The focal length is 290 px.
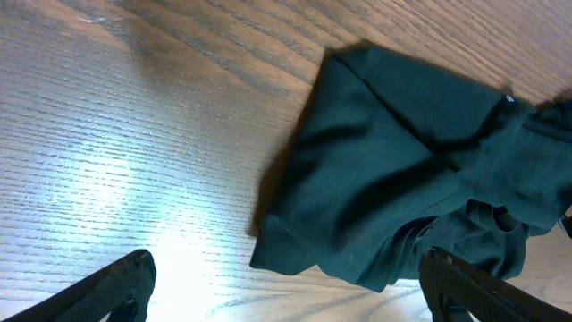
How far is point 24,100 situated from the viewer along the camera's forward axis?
0.529 ft

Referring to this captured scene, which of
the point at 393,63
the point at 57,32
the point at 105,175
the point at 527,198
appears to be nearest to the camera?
the point at 57,32

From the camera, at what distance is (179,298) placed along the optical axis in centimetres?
24.3

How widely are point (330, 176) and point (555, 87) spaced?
30.5 centimetres

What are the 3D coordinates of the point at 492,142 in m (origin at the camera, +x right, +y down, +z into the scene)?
(0.218, -0.020, 0.307)

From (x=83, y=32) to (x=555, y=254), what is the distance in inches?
27.24

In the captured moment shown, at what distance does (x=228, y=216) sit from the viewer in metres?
0.23

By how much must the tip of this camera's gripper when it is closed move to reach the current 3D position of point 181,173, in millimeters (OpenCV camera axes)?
(-75, -25, 113)

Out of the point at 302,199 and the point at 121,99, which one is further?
the point at 302,199

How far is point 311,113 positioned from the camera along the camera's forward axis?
8.98 inches

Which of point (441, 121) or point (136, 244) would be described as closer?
point (136, 244)

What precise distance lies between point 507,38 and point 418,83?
0.368 ft

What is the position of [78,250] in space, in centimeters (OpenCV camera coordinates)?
(-14.6, 6.2, 20.0)

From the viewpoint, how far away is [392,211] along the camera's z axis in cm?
26.5

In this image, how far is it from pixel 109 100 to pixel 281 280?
0.21 meters

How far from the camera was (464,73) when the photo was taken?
275 millimetres

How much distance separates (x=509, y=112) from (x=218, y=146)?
30.3cm

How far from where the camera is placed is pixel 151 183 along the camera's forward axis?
202 millimetres

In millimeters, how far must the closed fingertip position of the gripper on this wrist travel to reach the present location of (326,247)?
168

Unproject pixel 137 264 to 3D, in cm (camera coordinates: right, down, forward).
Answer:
(-4.5, 3.0, 8.5)

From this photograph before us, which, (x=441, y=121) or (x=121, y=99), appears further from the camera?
(x=441, y=121)

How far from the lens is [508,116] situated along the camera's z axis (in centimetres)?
30.4

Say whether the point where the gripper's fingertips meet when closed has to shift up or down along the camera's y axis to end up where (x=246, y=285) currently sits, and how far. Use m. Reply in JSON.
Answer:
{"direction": "down", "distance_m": 0.080}

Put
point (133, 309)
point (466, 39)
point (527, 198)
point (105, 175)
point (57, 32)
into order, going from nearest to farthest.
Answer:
point (133, 309)
point (57, 32)
point (105, 175)
point (466, 39)
point (527, 198)

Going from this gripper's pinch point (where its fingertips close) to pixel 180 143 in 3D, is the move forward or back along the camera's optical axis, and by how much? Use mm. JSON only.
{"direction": "forward", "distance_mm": 105}

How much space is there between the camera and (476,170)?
0.31m

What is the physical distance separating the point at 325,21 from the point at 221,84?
8.9 centimetres
